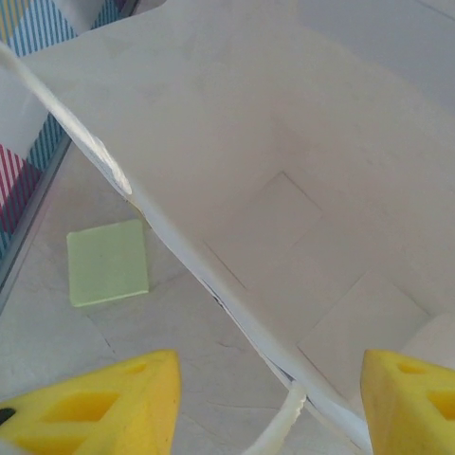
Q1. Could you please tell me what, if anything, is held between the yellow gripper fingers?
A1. Nothing appears to be gripped

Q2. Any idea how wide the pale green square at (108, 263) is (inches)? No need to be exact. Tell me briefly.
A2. Roughly 3 inches.

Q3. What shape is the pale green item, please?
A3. It is roughly square.

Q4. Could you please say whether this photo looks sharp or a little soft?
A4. A little soft and hazy

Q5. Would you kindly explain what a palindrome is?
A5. A palindrome is a word or phrase that reads the same forwards and backwards, such as "level".

